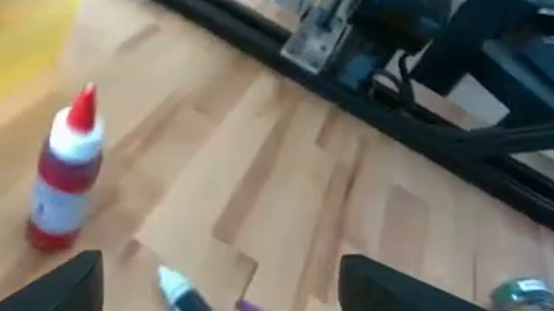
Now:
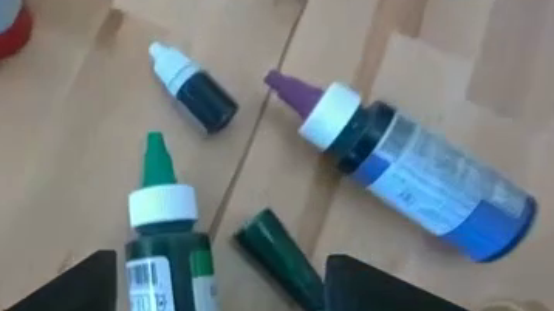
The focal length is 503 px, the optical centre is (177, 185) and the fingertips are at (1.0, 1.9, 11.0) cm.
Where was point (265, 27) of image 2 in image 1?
[231, 275]
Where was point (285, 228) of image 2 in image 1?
out of view
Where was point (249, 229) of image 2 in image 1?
out of view
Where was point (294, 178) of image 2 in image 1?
out of view
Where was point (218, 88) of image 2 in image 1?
[204, 303]
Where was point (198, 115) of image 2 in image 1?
out of view
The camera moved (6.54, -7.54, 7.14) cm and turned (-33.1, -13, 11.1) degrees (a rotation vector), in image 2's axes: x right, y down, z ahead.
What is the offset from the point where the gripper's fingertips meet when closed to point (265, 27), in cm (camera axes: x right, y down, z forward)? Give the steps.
Match in image 1: (231, 275)
Lens distortion: small
Without the rotation = (231, 275) rotated by (33.1, 13, -11.1) degrees = (351, -58)
Parallax in x = 351 - 265 = 86 px
Pixels from centre = 351 - 177 = 174 px
Depth = (focal length · move right - pixels from centre · move ahead) / parallax = (503 · 6.54 - 174 · 7.14) / 86 = (3289.62 - 1242.36) / 86 = 2047.26 / 86 = 23.8 cm
Right of the camera = (x - centre x) · depth / focal length = (265 - 177) · 23.8 / 503 = 4.2 cm
Down from the camera = (y - centre y) · depth / focal length = (27 - 185) · 23.8 / 503 = -7.5 cm
Offset = (right, down, depth) - fingertips = (4.2, -7.5, 23.8) - (1.0, 1.9, 11.0) = (3.2, -9.4, 12.8) cm
If I closed now, would that point be between the fingertips? no
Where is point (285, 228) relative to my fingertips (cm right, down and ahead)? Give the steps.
Match in image 1: out of view, so can't triangulate
Depth ≈ 21.0 cm
Right of the camera = (x - centre x) · depth / focal length = (285 - 177) · 21.0 / 503 = 4.5 cm
Down from the camera = (y - centre y) · depth / focal length = (228 - 185) · 21.0 / 503 = 1.8 cm
Offset = (right, down, depth) - fingertips = (4.5, 1.8, 21.0) - (1.0, 1.9, 11.0) = (3.5, -0.1, 10.0) cm
If I closed now, would that point be between the fingertips? no
